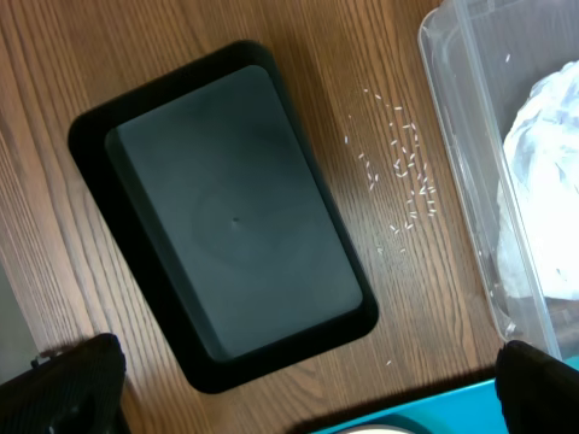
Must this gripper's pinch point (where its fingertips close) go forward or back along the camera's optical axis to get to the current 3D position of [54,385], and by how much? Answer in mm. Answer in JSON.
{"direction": "back", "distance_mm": 22}

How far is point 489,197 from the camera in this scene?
349 mm

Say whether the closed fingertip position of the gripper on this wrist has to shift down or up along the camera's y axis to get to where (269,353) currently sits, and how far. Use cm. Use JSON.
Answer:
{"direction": "down", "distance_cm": 10.2}

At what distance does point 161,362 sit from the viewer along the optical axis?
0.404 meters

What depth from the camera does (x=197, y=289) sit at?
1.275ft

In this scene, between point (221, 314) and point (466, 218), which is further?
point (221, 314)

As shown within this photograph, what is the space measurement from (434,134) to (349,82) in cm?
9.1

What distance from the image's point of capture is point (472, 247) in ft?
1.192

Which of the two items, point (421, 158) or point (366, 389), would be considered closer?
point (421, 158)

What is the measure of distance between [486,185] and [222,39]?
0.273m

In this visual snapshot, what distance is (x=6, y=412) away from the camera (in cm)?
6.3

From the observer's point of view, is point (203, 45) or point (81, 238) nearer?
point (203, 45)

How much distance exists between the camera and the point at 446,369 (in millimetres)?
384

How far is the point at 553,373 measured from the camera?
0.238ft

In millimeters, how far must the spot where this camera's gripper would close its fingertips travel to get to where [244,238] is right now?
286

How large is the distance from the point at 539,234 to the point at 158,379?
1.292 feet

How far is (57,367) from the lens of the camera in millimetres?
76

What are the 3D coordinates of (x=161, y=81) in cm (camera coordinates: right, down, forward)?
(-10.9, -11.5, 33.9)

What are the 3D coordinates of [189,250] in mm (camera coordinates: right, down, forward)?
(-95, 32, 383)

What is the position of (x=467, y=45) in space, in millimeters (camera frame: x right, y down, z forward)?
(141, -137, 302)

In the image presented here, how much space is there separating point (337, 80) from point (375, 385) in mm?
300

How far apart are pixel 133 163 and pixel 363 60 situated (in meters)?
0.231

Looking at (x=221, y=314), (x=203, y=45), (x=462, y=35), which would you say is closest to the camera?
(x=462, y=35)

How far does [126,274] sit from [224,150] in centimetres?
15.7

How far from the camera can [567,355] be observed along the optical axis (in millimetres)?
363

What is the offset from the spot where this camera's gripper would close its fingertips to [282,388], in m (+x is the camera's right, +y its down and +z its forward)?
(-0.011, 0.141, 0.304)

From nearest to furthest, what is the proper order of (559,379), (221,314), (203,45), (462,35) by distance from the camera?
(559,379) → (462,35) → (203,45) → (221,314)
